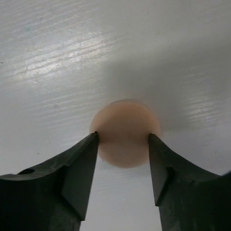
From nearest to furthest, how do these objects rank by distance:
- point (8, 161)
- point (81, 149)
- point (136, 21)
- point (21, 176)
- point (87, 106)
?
1. point (21, 176)
2. point (81, 149)
3. point (136, 21)
4. point (87, 106)
5. point (8, 161)

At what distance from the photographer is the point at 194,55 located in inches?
5.23

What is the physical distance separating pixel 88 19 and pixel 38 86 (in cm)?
6.5

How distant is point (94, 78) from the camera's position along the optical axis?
0.15 meters

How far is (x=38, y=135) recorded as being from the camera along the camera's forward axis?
0.17 meters

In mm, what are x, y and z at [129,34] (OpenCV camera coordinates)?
(10, -57, 133)

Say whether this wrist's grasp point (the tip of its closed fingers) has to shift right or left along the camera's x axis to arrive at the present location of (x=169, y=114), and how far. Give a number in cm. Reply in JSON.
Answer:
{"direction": "right", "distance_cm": 3.9}

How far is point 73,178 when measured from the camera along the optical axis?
90 mm

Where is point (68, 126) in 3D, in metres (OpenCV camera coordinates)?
(-0.040, 0.010, 0.166)

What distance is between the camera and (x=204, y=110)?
14.7 centimetres

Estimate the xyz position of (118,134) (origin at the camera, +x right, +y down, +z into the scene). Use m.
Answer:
(0.002, 0.015, 0.151)

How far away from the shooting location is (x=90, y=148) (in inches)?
4.96

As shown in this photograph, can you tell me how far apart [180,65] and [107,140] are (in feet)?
0.27

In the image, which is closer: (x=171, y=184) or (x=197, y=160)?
(x=171, y=184)

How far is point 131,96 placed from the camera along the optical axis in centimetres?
15.0

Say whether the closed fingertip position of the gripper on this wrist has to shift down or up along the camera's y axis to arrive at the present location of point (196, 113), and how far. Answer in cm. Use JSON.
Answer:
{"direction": "up", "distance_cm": 2.0}

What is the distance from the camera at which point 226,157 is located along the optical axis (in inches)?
6.32

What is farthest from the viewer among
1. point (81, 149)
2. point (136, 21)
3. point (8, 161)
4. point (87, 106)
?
point (8, 161)

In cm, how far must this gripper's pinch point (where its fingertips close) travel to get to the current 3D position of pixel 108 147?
1.7

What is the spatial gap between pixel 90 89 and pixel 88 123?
30mm

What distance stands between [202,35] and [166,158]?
93mm

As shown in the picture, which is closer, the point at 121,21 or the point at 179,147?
the point at 121,21

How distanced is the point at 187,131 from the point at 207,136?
0.69 inches

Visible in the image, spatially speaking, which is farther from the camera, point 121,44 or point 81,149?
point 121,44

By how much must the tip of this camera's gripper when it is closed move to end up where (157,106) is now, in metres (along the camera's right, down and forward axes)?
(0.028, -0.025, 0.001)

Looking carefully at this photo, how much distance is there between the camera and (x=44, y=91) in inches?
6.17

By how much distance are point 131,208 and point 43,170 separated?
145 millimetres
